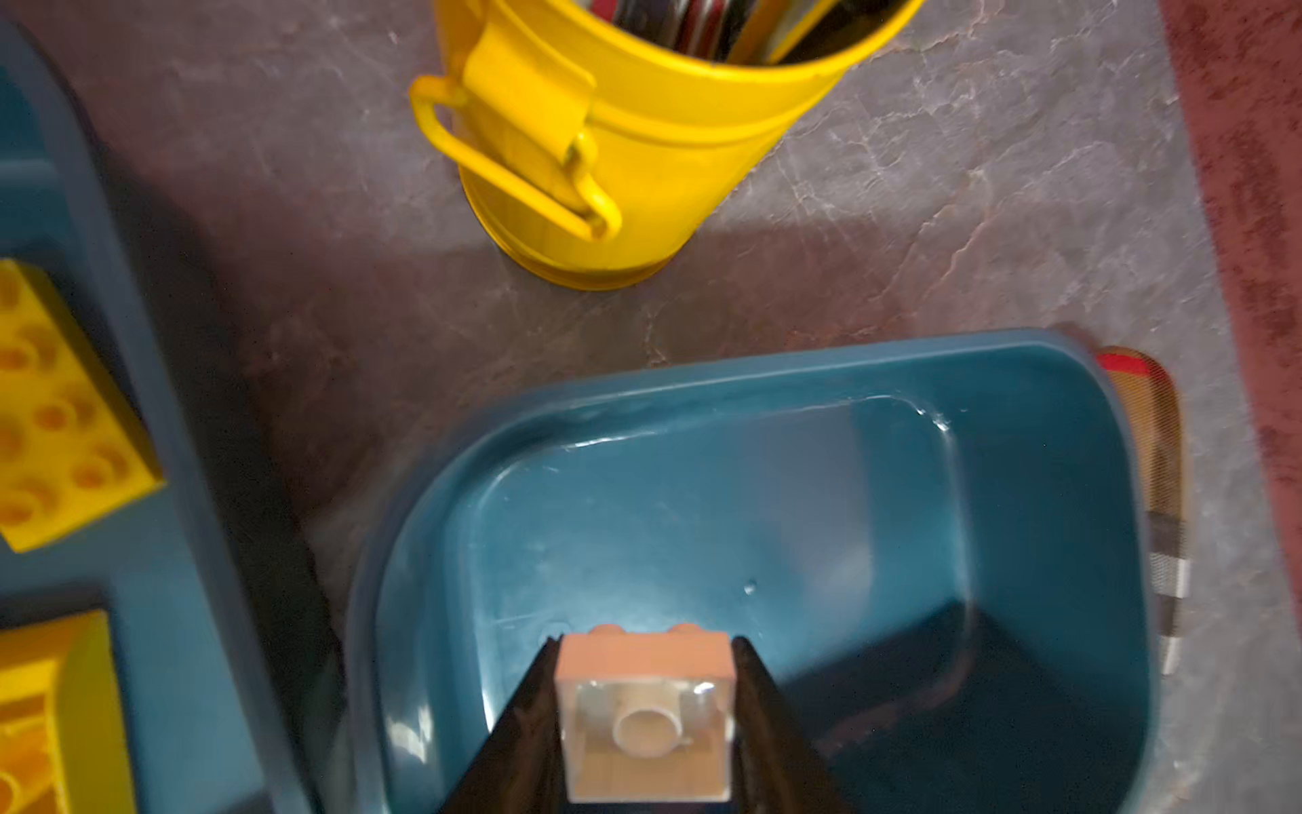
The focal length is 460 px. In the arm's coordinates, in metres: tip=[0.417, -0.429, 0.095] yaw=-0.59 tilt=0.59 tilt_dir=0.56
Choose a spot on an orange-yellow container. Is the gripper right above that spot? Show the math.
Orange-yellow container: pixel (603, 140)
Spot straight below the gripper: (642, 668)
Gap right in the picture ≈ -0.011 m
Gap up in the picture ≈ 0.092 m
Picture right, in the arm's axes = (cos(yaw), sin(yaw)) = (cos(-0.59), sin(-0.59)) = (0.831, -0.556)
Picture up, in the arm's axes = (-sin(yaw), cos(yaw)) = (0.556, 0.831)
Move = gap right × picture right + gap up × picture up = -0.011 × (0.831, -0.556) + 0.092 × (0.556, 0.831) = (0.042, 0.083) m
New position = tip + move = (0.417, -0.429) + (0.042, 0.083) = (0.459, -0.346) m
Distance to move = √(0.042² + 0.083²) = 0.093 m
Lined up (within 0.02 m)? 0.093 ≥ 0.02, so no
